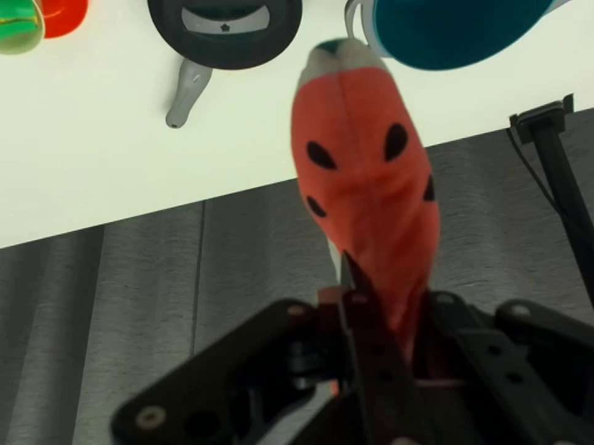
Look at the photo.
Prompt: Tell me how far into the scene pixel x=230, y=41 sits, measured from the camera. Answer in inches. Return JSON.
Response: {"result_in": 14.4}

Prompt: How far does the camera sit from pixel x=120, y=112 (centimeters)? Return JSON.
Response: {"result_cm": 48.6}

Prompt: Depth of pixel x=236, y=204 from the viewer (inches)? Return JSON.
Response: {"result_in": 41.2}

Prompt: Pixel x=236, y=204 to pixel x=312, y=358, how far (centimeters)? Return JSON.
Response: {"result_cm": 94.0}

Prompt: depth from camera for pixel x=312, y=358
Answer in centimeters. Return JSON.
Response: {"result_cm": 12.2}

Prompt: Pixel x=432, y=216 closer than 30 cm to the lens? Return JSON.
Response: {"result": true}

